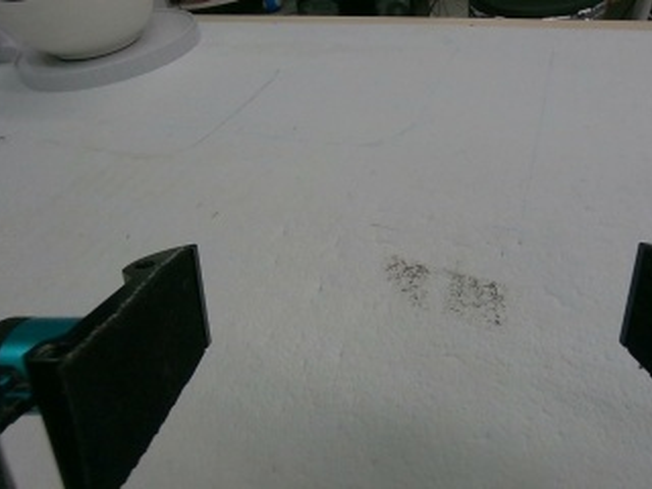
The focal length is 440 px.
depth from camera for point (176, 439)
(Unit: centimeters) 15.0 cm
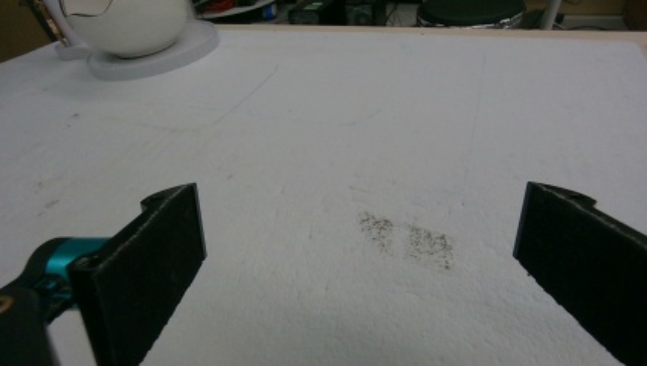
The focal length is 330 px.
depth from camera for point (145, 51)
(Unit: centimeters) 39.4 cm
